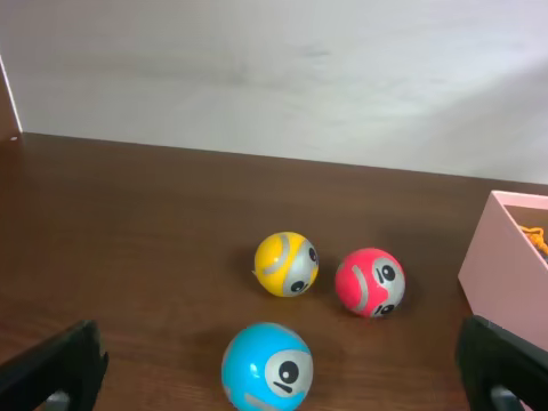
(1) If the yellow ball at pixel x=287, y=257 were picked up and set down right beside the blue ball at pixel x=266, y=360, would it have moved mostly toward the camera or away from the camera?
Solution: Toward the camera.
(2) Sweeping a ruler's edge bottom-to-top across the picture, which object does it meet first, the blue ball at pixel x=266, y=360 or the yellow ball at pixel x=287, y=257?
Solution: The blue ball.
